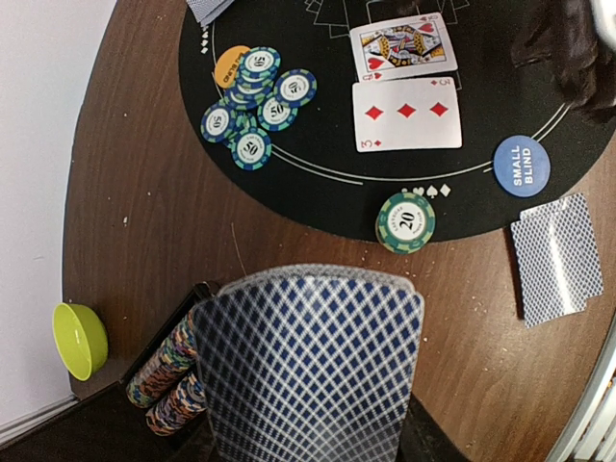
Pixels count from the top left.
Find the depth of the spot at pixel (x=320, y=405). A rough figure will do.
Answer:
7 cm, roughly.
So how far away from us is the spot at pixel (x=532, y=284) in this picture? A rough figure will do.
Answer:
Close to 21 cm.
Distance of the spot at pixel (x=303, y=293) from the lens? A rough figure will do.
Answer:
7 cm.
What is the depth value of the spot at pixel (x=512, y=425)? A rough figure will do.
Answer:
Its depth is about 23 cm.
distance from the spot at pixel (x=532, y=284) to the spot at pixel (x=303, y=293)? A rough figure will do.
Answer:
Best guess: 22 cm.
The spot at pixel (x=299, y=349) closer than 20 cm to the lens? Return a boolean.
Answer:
true
